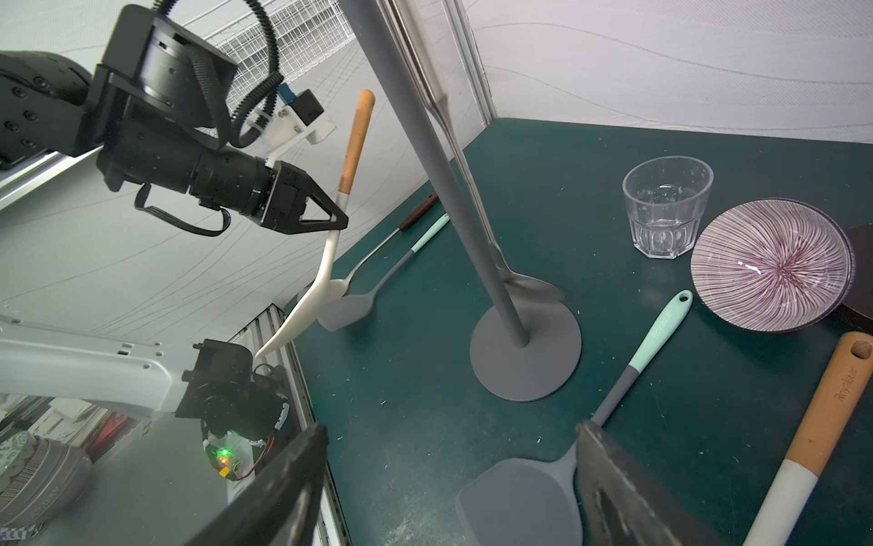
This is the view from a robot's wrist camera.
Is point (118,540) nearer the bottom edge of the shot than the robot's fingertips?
yes
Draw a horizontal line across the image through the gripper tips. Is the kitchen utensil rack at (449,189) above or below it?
above
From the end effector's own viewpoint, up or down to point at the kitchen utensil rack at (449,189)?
up
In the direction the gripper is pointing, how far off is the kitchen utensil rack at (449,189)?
17.1 centimetres
